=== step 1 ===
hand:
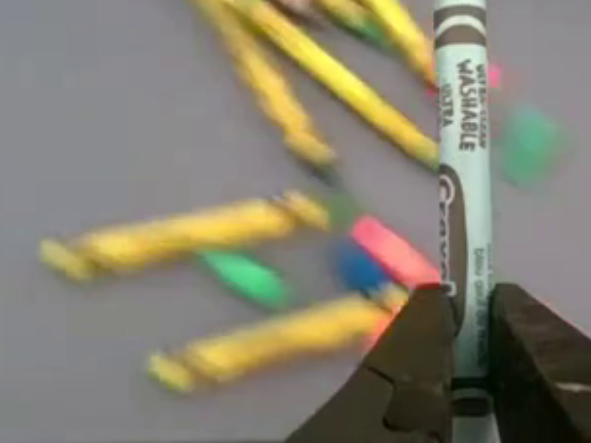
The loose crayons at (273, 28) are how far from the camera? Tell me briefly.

20.6 centimetres, roughly.

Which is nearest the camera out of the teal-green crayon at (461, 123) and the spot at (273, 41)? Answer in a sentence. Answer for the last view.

The teal-green crayon at (461, 123) is nearer the lens.

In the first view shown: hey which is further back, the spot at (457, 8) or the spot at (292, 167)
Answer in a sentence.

The farther one is the spot at (292, 167).

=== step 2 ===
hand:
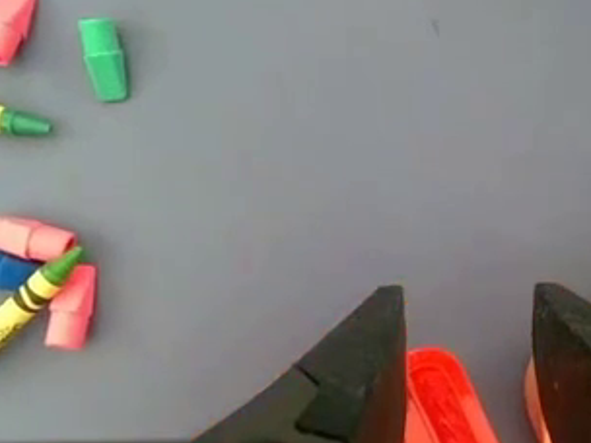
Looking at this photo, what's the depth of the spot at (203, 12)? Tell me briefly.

About 20.6 centimetres.

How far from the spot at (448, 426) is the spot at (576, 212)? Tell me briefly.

approx 7.9 centimetres

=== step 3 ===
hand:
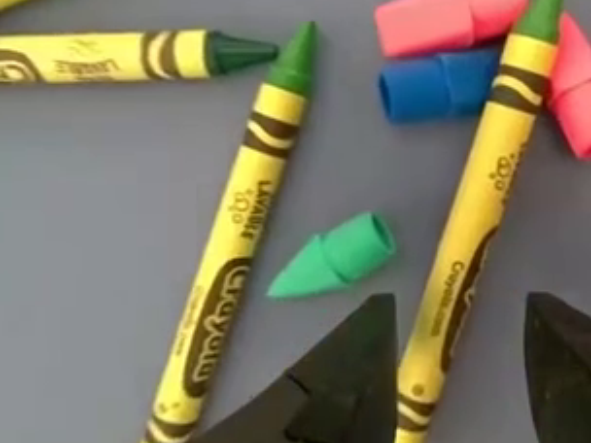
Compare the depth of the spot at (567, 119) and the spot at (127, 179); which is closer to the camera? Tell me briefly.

Looks like the spot at (567, 119).

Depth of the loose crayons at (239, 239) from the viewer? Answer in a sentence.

The loose crayons at (239, 239) sit about 11.9 centimetres away.

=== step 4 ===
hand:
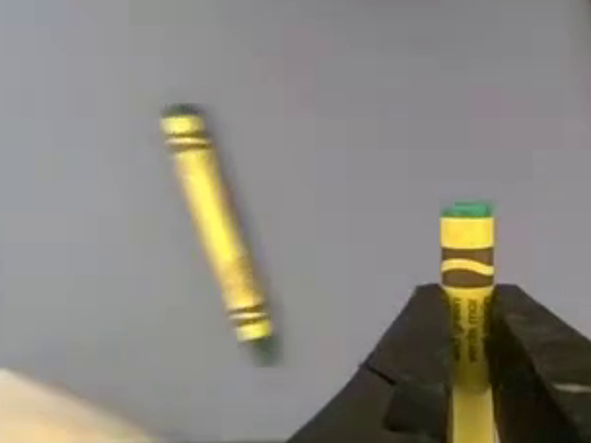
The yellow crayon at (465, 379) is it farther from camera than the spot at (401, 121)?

no

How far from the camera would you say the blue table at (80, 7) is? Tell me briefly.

21.3 centimetres.

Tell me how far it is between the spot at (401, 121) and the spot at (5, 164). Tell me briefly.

Roughly 13.6 centimetres in a straight line.

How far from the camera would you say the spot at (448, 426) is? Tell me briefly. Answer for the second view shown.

18.8 centimetres or so.

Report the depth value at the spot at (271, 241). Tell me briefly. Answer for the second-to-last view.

12.4 centimetres from the camera.

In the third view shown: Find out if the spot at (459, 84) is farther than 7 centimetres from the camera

yes

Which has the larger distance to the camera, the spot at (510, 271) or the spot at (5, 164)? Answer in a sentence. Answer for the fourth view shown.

The farther one is the spot at (5, 164).

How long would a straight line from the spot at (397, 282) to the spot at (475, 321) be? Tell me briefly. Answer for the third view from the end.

About 2.8 centimetres apart.

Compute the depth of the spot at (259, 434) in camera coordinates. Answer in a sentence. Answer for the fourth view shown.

The camera is 23.3 centimetres from the spot at (259, 434).

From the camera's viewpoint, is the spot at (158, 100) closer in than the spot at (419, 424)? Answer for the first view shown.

no

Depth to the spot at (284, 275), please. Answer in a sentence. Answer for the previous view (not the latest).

It's 11.7 centimetres away.

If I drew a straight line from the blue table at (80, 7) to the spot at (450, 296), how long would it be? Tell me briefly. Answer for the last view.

Around 16.8 centimetres, point to point.

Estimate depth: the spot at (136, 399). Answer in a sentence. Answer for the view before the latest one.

I'd estimate 13.6 centimetres.

